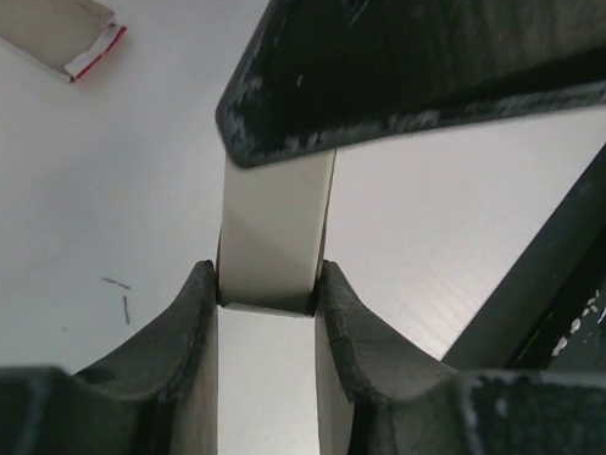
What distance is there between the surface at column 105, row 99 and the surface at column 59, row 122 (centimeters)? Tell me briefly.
Approximately 2.4 centimetres.

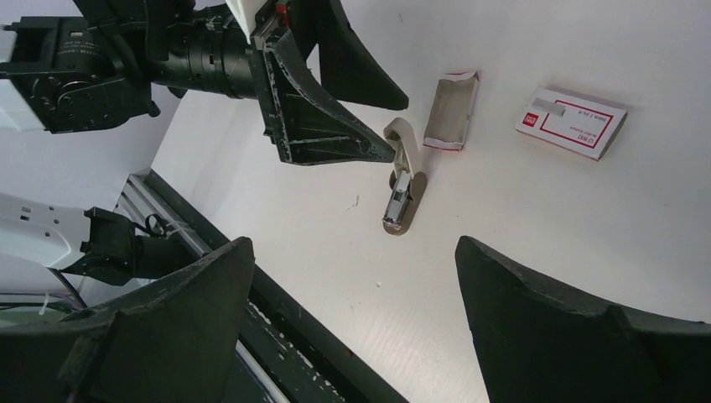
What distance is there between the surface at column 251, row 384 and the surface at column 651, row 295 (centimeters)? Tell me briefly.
Approximately 39.3 centimetres.

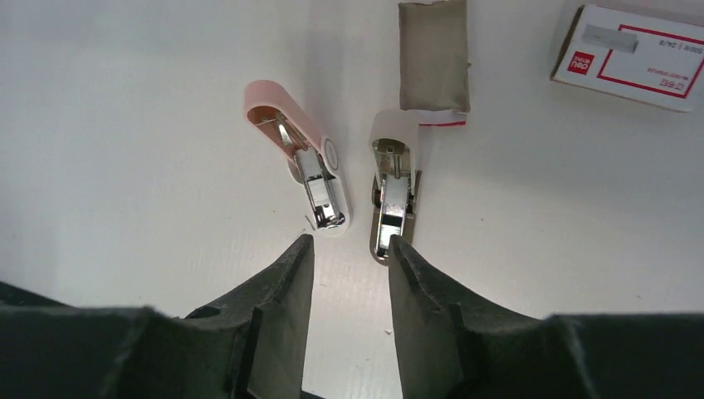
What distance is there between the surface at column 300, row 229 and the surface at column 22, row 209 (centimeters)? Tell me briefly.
Approximately 26.9 centimetres.

